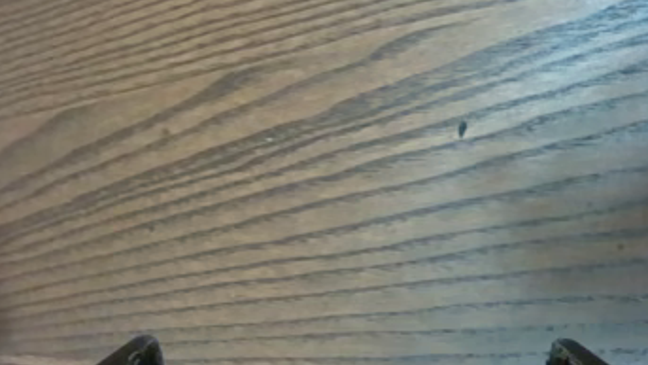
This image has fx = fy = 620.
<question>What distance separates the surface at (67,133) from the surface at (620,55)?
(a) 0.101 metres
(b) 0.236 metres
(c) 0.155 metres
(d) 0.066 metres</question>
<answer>b</answer>
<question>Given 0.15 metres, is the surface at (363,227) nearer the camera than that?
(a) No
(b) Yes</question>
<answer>a</answer>
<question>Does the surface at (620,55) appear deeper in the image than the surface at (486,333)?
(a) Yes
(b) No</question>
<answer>b</answer>
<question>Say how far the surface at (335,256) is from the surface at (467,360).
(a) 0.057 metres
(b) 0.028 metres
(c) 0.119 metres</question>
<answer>a</answer>
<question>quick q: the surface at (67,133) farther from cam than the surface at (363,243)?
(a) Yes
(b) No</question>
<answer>a</answer>
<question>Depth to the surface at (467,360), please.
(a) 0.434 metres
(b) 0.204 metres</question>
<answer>b</answer>
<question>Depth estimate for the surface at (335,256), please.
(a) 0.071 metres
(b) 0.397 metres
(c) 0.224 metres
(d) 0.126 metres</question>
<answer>c</answer>
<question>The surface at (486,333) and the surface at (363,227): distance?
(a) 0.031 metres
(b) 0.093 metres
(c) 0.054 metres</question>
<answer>c</answer>
